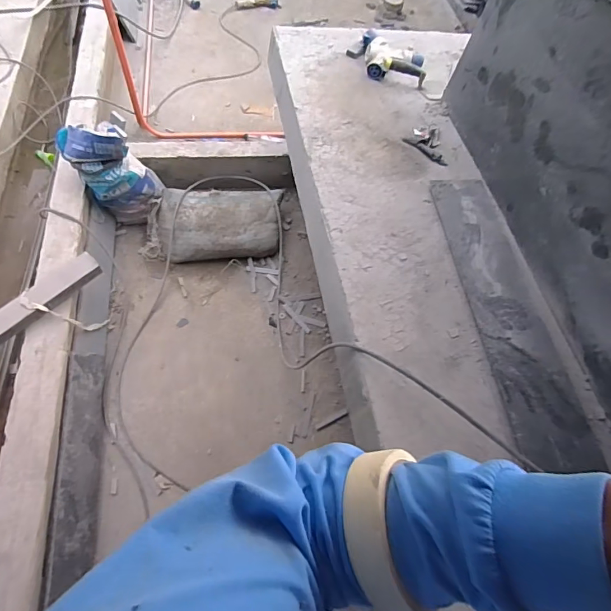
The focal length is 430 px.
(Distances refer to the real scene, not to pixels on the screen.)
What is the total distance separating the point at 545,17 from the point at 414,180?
41.3cm

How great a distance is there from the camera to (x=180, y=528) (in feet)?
0.796

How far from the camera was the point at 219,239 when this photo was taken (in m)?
1.777

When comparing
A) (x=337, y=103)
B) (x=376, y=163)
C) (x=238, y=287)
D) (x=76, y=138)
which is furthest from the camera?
(x=238, y=287)

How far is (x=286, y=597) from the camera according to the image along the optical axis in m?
0.235

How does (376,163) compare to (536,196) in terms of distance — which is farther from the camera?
(376,163)

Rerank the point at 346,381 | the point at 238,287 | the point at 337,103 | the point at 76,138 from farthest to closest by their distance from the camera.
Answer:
the point at 238,287, the point at 76,138, the point at 337,103, the point at 346,381

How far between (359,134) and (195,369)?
3.192ft

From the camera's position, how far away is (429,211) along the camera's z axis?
3.568ft

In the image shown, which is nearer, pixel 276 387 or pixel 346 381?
pixel 346 381

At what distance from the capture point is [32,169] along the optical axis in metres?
2.063

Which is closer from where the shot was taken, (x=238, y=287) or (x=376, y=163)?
(x=376, y=163)

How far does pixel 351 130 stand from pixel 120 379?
44.41 inches

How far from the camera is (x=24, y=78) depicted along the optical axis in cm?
211.5

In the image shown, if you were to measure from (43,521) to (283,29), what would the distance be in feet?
5.658

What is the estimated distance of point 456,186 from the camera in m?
1.136

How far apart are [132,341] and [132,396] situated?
21.2cm

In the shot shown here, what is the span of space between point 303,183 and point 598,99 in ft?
2.121

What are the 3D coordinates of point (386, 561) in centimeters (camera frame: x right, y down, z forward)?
(4.3, 14.3, 25.7)

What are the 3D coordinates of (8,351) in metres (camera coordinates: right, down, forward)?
(-1.053, 0.163, 1.422)

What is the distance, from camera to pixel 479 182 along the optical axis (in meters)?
1.166

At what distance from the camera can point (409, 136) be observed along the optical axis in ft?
4.086

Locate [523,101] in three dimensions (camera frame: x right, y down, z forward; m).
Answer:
(0.491, -0.470, 1.035)
